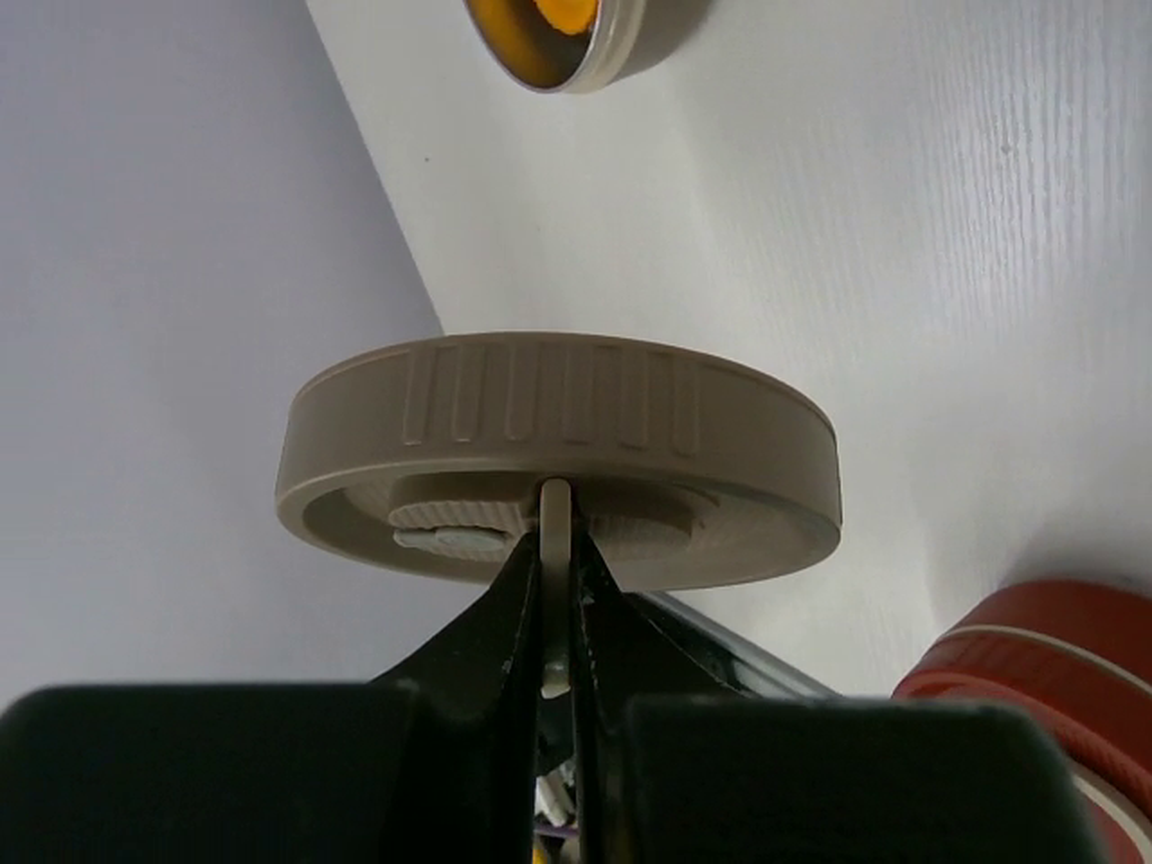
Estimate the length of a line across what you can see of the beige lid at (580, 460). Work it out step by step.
Real span ≈ 10.1 cm
Edge pixels: (285, 447), (837, 473)
Apparent span = √((837 − 285)² + (473 − 447)²) = 553 px
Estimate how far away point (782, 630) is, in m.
0.449
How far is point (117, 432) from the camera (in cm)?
64.8
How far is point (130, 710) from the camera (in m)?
0.033
